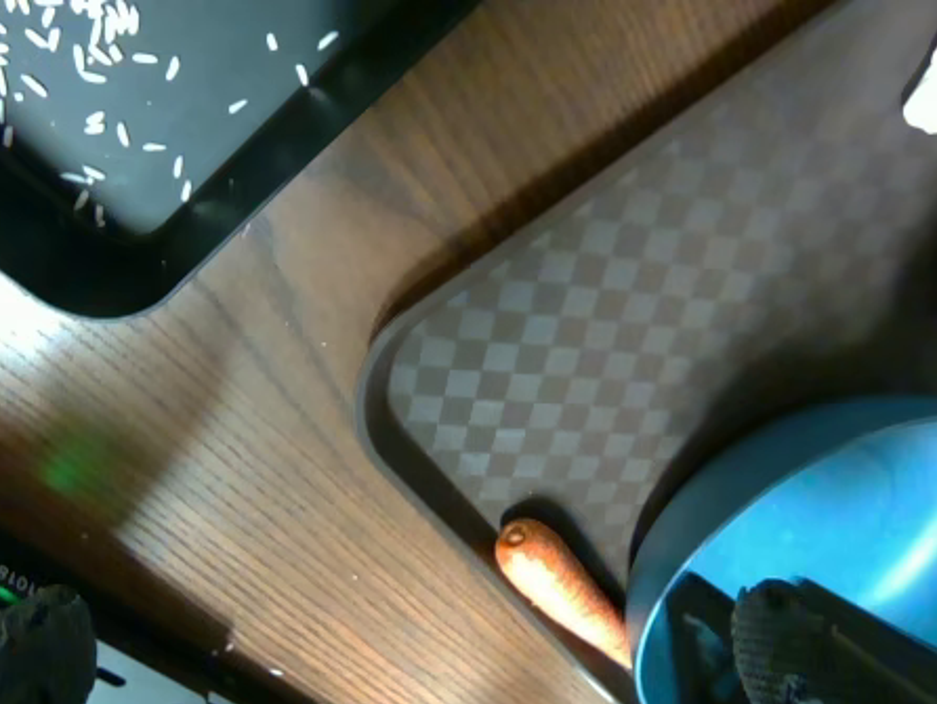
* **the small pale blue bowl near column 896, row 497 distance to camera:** 32.9 centimeters.
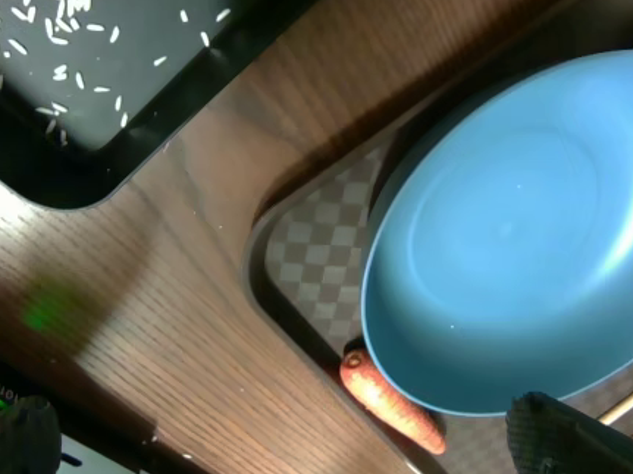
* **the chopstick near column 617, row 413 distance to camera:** 38.4 centimeters.
